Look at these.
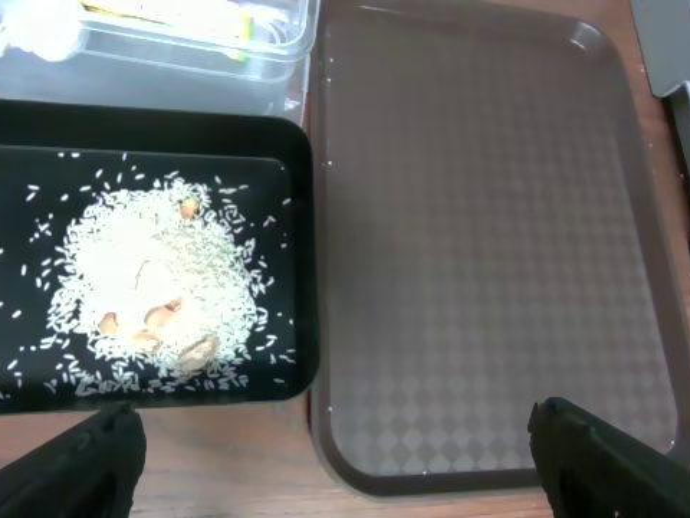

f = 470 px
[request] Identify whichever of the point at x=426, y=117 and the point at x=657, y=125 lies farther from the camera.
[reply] The point at x=657, y=125
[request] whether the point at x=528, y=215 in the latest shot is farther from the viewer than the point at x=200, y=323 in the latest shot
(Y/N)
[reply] Y
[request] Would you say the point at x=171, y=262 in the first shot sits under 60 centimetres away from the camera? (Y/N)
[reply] Y
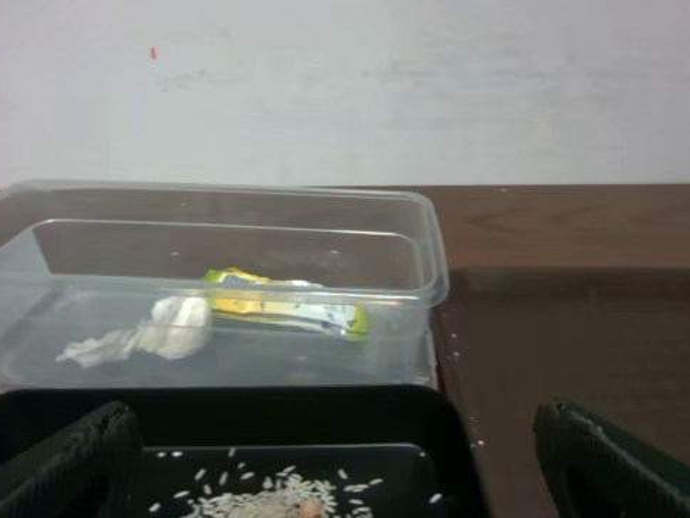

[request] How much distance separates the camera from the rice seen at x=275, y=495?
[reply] 24.8 centimetres
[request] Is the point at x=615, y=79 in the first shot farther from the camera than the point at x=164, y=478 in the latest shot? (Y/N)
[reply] Y
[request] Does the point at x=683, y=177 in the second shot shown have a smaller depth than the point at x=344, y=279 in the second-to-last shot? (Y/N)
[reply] N
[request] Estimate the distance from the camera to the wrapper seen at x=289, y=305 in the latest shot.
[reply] 24.9 centimetres
